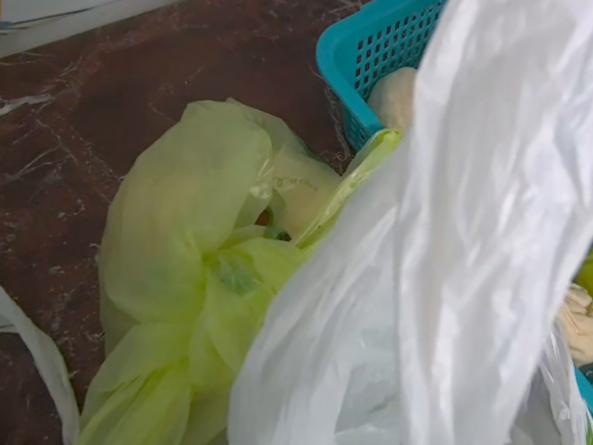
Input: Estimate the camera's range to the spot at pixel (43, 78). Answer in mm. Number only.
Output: 452
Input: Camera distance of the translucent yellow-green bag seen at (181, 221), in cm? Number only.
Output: 27.5
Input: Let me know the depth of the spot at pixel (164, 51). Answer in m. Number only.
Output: 0.472
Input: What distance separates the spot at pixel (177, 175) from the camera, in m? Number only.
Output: 0.289
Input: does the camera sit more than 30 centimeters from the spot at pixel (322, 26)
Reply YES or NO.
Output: YES
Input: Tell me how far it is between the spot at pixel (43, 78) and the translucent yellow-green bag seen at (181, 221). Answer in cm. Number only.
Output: 25.0
